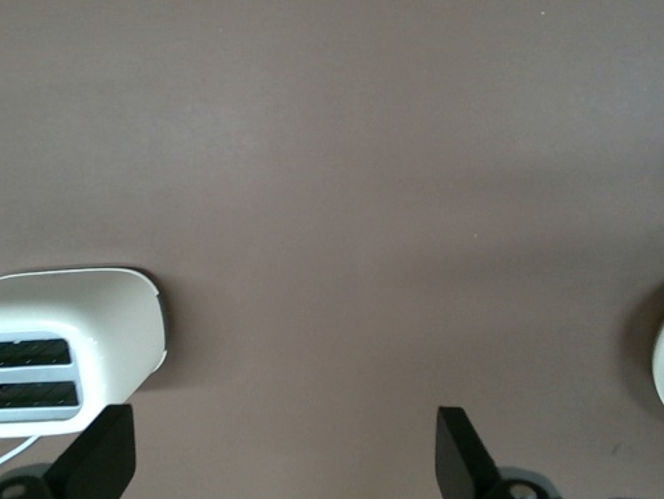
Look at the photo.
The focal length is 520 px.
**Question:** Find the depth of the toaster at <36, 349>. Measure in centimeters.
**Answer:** approx. 50.7 cm

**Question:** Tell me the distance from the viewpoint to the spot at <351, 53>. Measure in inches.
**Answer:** approx. 21.7 in

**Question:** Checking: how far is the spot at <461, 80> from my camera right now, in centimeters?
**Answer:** approx. 55.4 cm

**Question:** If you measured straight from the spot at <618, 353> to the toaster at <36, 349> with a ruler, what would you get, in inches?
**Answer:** approx. 25.2 in

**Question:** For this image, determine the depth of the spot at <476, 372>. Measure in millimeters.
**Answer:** approx. 615 mm

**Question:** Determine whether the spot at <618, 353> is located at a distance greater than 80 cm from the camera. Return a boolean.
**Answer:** false

